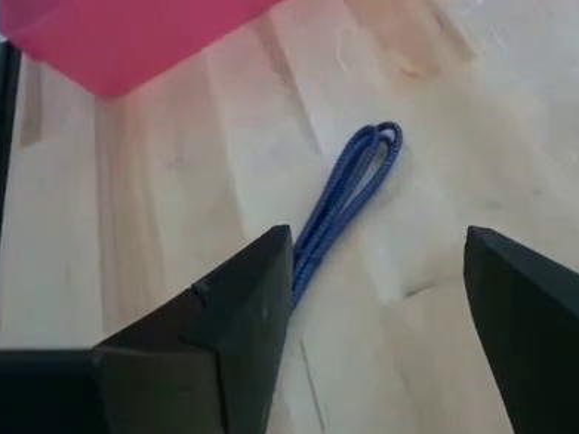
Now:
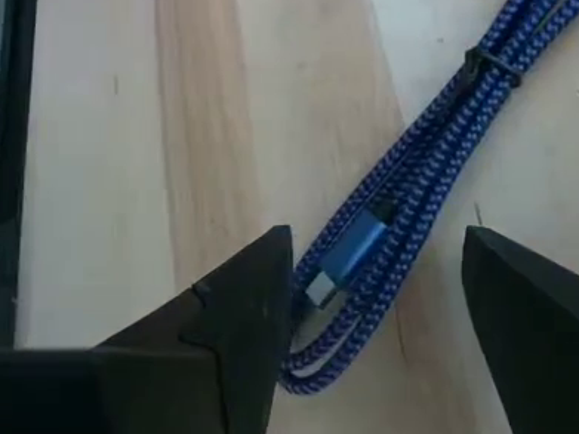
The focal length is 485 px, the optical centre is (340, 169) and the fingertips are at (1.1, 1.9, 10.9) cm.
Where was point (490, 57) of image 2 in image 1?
[300, 251]
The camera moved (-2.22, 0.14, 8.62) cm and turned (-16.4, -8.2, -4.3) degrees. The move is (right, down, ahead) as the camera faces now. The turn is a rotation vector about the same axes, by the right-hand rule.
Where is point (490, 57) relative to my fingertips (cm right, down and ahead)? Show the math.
Same point in image 1: (300, 251)
Lens distortion: small
Corrected for the turn = (300, 251) rotated by (16.4, 8.2, 4.3) degrees = (369, 110)
Disparity in x = 369 - 490 = -121 px
Pixels from centre = 369 - 340 = 29 px
Depth = (focal length × move right - pixels from centre × move ahead) / disparity = (485 × (-2.22) - 29 × 8.62) / (-121) = (-1076.7 - 249.98) / (-121) = -1326.68 / (-121) = 11.0 cm
Right of the camera = (x - centre x) × depth / focal length = (490 - 340) × 11.0 / 485 = 3.4 cm
Down from the camera = (y - centre y) × depth / focal length = (57 - 169) × 11.0 / 485 = -2.5 cm
Offset = (right, down, depth) - fingertips = (3.4, -2.5, 11.0) - (1.1, 1.9, 10.9) = (2.3, -4.4, 0.1) cm
Between the fingers? no
